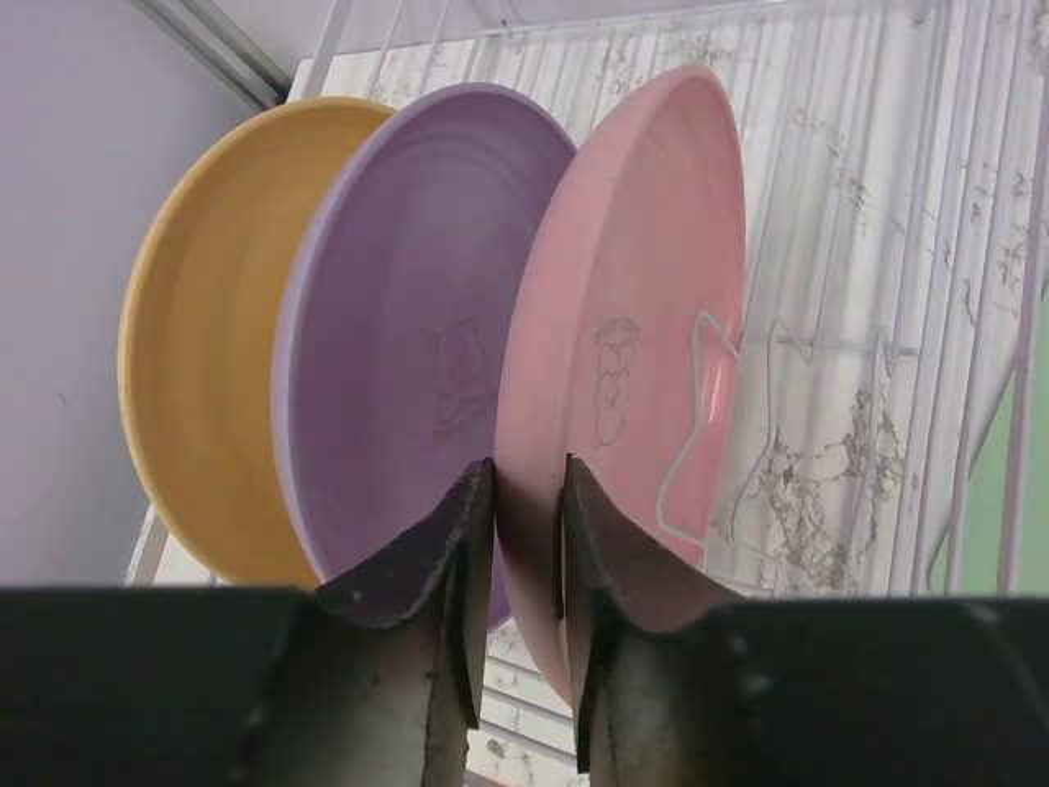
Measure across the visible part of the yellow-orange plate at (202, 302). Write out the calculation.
Actual span ≈ 15.5 cm
Edge pixels: (201, 561), (274, 108)
Span in pixels = √((274 − 201)² + (561 − 108)²) = 459 px
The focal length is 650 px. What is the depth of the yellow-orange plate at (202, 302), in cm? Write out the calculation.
Depth = focal length × actual span ÷ span in pixels = 650 × 15.5 ÷ 459 = 21.9 cm
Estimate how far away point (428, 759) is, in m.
0.067
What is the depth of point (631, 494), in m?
0.221
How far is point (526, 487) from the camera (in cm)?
13.4
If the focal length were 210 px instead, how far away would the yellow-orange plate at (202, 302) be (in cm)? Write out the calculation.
Depth = focal length × actual span ÷ span in pixels = 210 × 15.5 ÷ 459 = 7.1 cm
